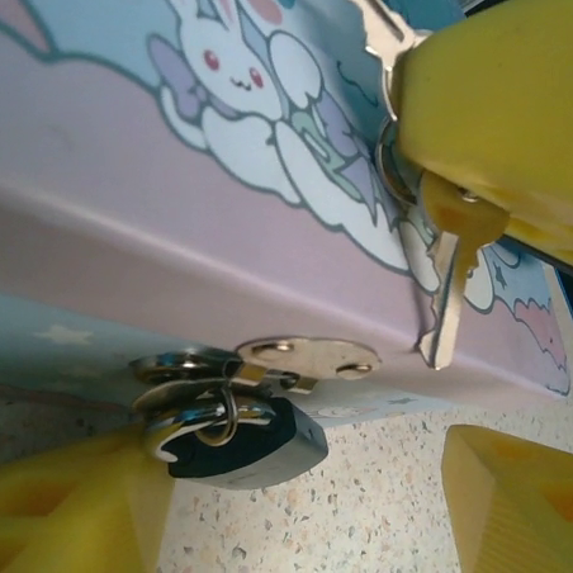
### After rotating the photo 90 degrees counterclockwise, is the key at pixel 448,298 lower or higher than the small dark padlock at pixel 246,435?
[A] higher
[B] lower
[A]

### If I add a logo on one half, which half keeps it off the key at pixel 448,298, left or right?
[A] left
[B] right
[A]

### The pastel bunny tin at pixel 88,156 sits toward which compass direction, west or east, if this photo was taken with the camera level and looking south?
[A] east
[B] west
[A]

